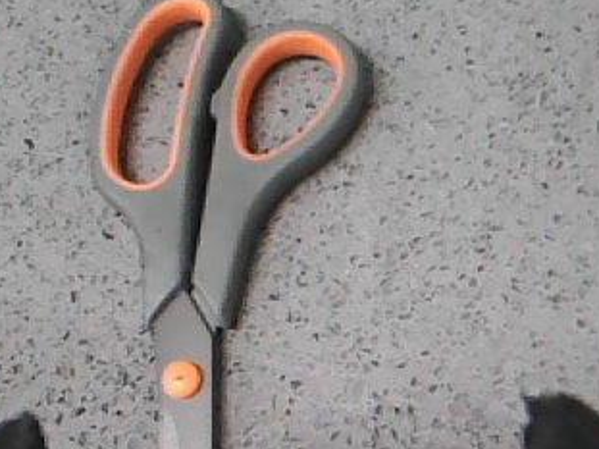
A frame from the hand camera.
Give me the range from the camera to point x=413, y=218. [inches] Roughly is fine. 10 inches
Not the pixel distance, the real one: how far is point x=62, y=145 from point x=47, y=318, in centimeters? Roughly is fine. 6 centimeters
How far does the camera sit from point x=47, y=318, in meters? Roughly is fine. 0.26 meters
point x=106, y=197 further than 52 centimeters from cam no
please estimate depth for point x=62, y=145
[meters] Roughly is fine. 0.29 meters
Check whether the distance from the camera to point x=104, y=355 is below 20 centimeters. no
